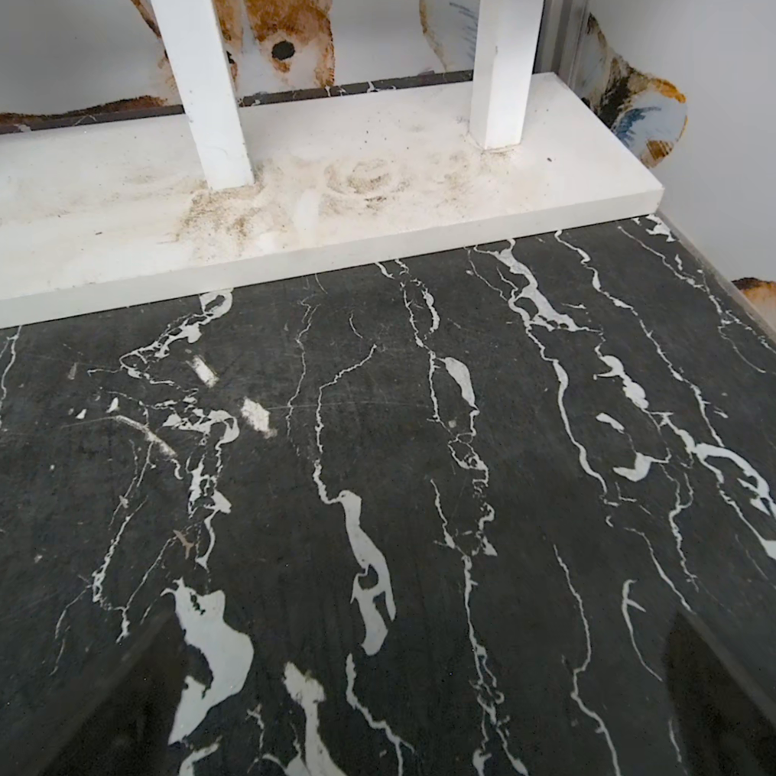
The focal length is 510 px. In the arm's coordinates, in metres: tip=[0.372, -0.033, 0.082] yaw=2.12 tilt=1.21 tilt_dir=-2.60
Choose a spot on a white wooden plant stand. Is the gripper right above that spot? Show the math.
White wooden plant stand: pixel (193, 216)
Going straight down, the gripper lands at: (429, 717)
Error right in the image ~ -0.124 m
Error up in the image ~ 0.198 m
Image right, in the arm's axes = (cos(yaw), sin(yaw)) = (cos(2.12), sin(2.12)) = (-0.522, 0.853)
Image up, in the arm's axes = (-sin(yaw), cos(yaw)) = (-0.853, -0.522)
Move = error right * image right + error up * image up = -0.124 * (-0.522, 0.853) + 0.198 * (-0.853, -0.522) = (-0.104, -0.209) m
Target = tip + move = (0.372, -0.033) + (-0.104, -0.209) = (0.268, -0.242) m
Length of the move = sqrt((-0.104)**2 + (-0.209)**2) = 0.233 m
Lined up (within 0.02 m)? 0.233 >= 0.02, so no
